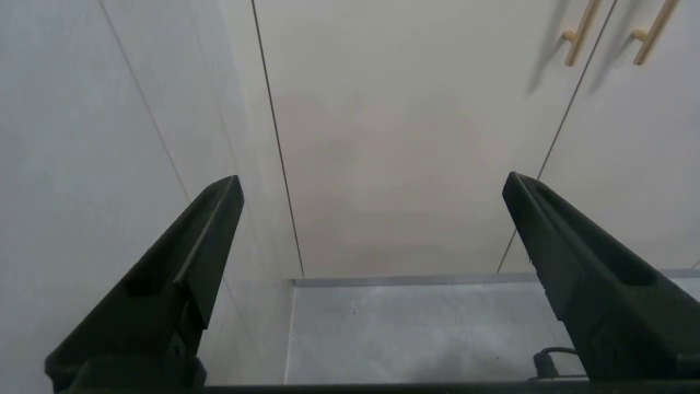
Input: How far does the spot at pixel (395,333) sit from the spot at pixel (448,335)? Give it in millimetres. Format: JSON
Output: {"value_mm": 115}
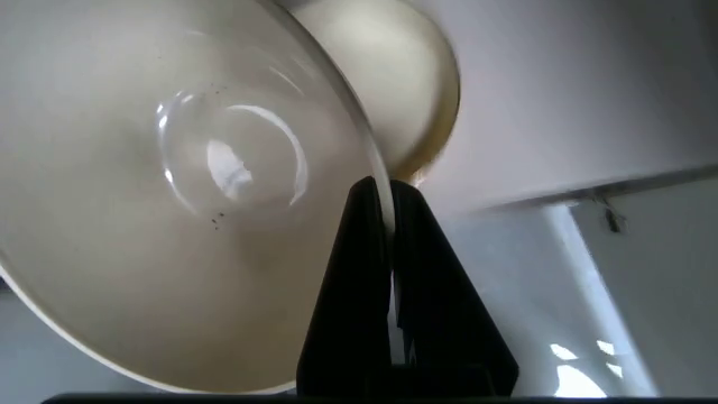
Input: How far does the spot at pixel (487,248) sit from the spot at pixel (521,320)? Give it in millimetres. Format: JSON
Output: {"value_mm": 127}
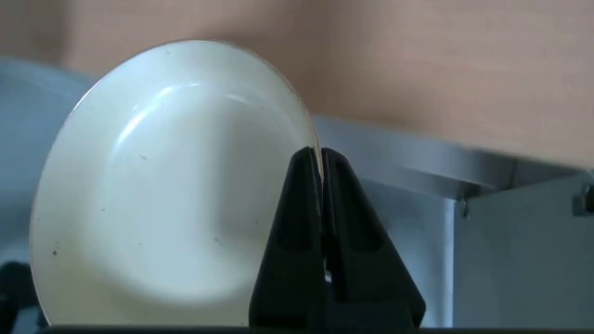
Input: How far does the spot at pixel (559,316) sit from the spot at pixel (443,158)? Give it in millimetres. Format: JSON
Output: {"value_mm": 261}
